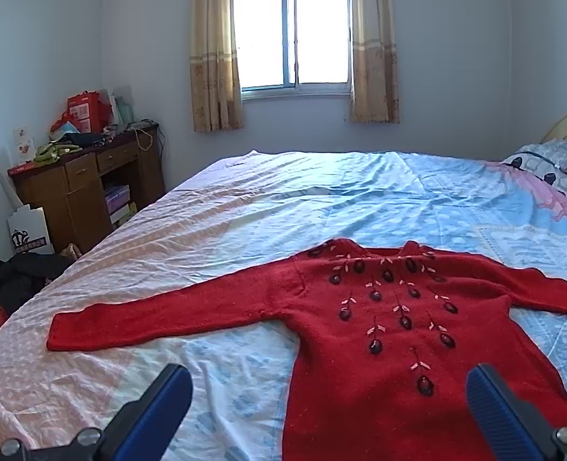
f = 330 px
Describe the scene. A red long-sleeved sweater with dark oval decorations lies spread out on a bed in a bedroom. Behind it is a window with patterned curtains, and a cluttered wooden desk stands on the left. Two gripper fingers show at the bottom of the view.
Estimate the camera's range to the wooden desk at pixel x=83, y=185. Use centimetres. 167
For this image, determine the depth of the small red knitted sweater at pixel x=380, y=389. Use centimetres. 31
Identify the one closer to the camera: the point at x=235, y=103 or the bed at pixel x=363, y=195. bed at pixel x=363, y=195
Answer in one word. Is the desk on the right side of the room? Left
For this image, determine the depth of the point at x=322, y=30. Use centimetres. 211
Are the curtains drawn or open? Open
